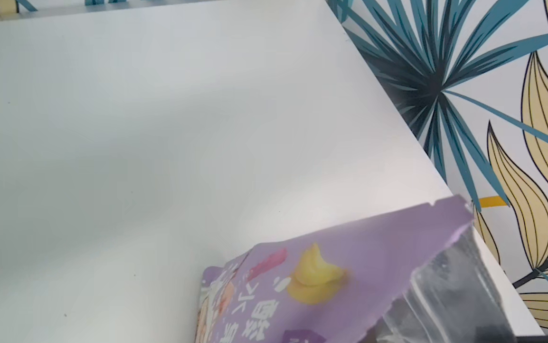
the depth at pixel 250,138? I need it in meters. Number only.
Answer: 0.388
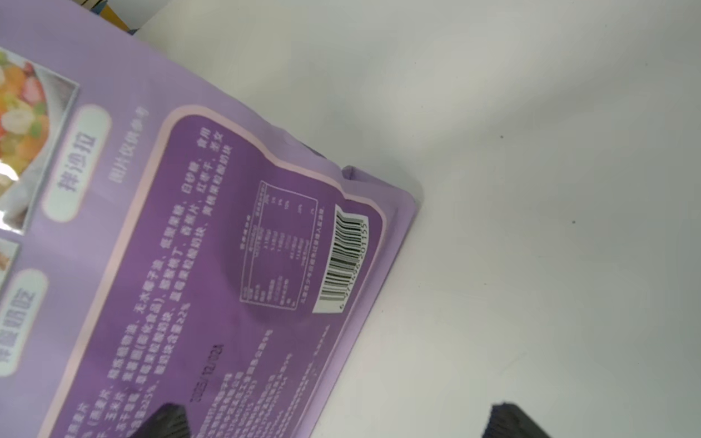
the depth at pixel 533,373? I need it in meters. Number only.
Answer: 0.156
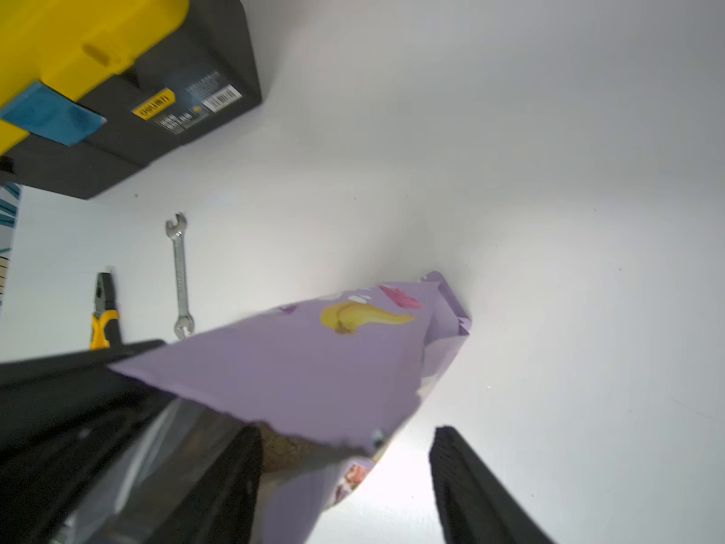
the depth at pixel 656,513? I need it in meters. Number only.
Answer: 0.233
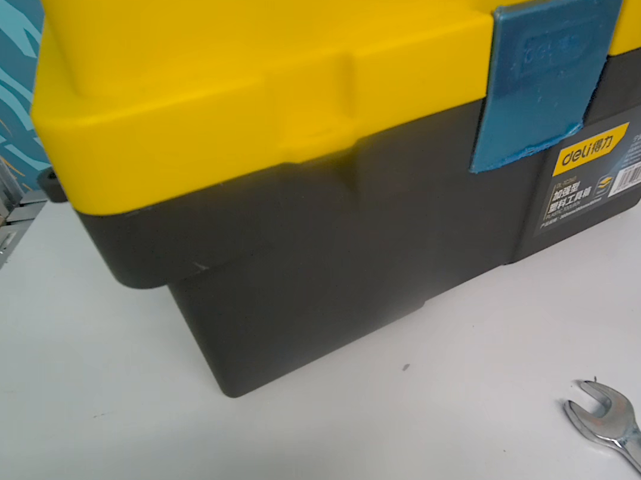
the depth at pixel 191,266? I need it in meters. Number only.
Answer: 0.137
